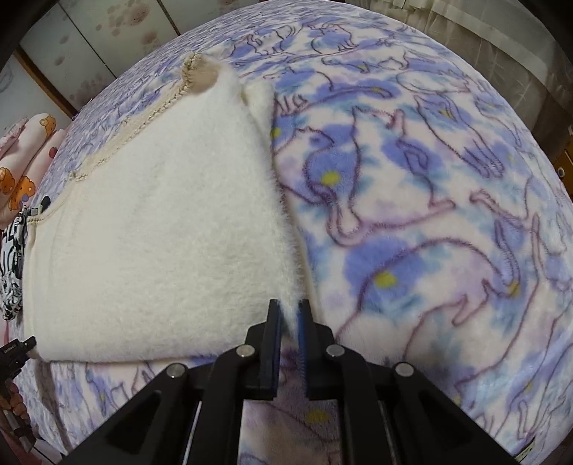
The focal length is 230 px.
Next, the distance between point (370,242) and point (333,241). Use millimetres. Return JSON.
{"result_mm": 23}
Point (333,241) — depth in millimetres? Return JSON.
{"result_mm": 136}
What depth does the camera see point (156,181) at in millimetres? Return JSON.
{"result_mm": 184}
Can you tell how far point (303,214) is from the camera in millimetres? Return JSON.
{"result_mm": 150}
